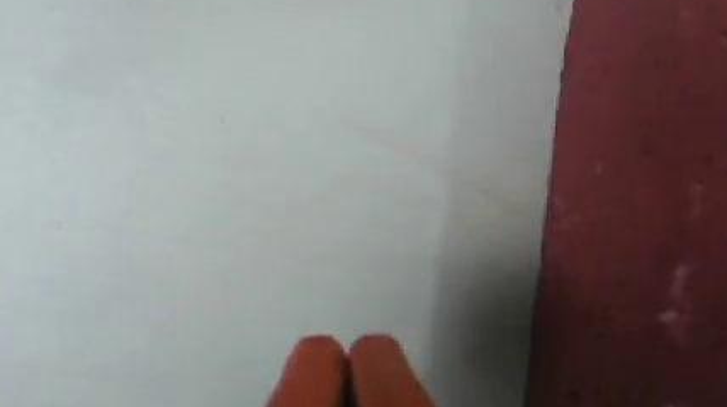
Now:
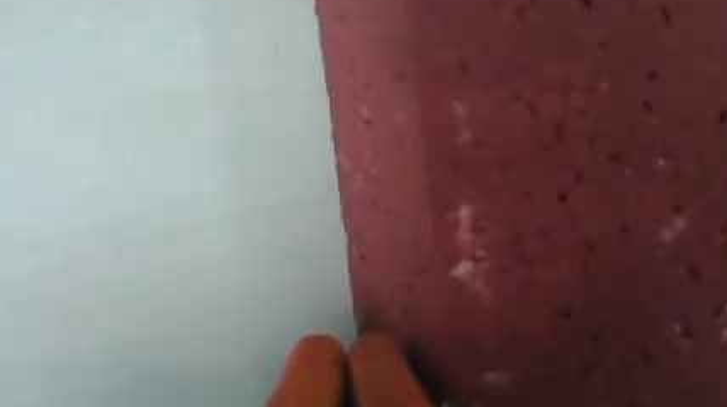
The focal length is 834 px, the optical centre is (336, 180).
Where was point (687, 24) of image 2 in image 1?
out of view
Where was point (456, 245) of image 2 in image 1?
moved
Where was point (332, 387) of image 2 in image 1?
on the gripper
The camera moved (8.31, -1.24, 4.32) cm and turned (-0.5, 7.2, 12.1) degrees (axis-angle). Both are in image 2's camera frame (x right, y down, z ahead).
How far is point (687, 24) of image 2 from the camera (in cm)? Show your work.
Same point in image 1: out of view, so can't triangulate
Depth by eye ~ 11.0 cm
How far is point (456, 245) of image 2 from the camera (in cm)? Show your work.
Same point in image 1: it moved, so can't triangulate
Depth by eye ~ 10.6 cm
